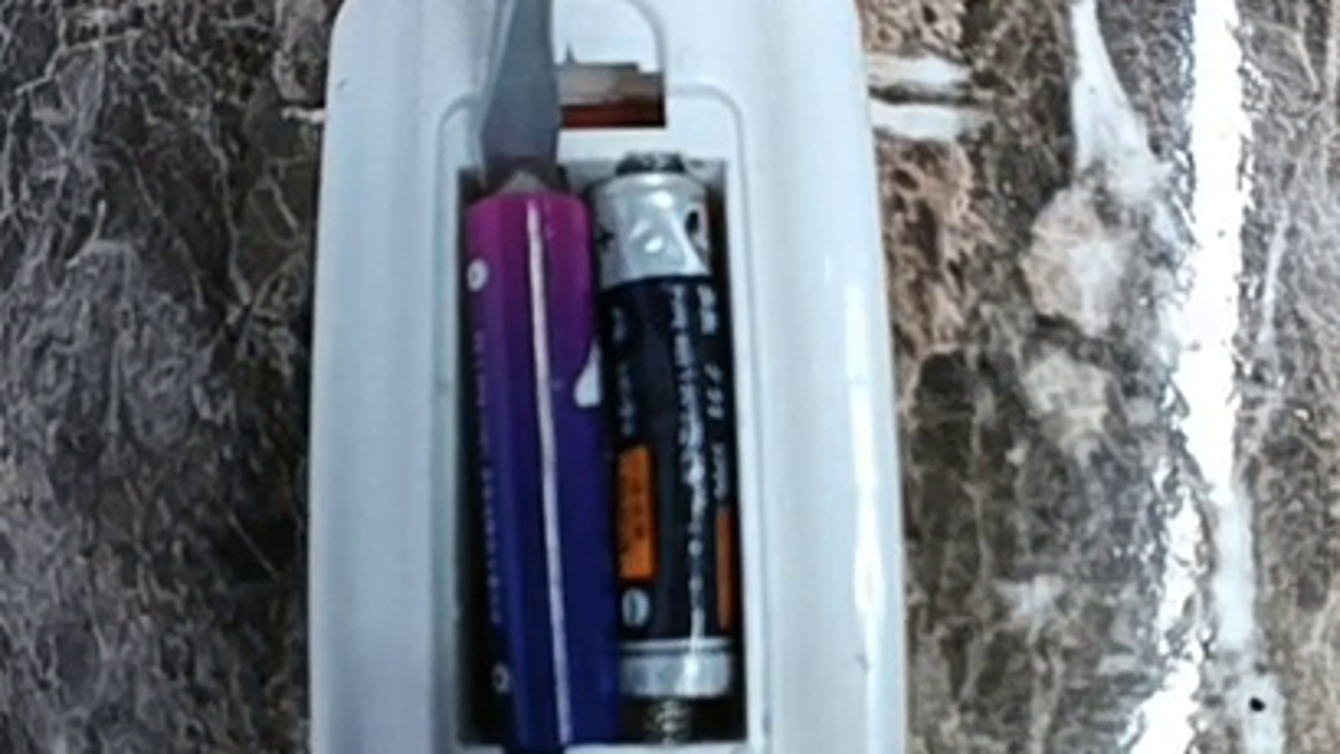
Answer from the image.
Question: If a horizontal line sweeps up the photo from its bottom edge, which would it touch first, the dark battery located at [660, 296] or the purple battery located at [542, 463]?
Answer: the purple battery

Question: If you scatter-plot the objects' pixel coordinates on matplotlib's default y-up axes without inverting them, which of the dark battery located at [660, 296] or the purple battery located at [542, 463] is plotted lower?
Answer: the dark battery

